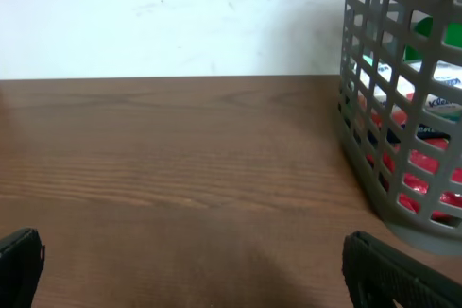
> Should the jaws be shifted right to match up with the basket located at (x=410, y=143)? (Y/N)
Y
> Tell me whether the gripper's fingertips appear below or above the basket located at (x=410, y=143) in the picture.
Below.
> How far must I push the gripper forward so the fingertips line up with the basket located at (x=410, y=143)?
About 13.3 cm.
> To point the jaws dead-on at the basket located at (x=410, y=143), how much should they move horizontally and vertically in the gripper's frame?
Right: 16.4 cm; down: 3.1 cm.
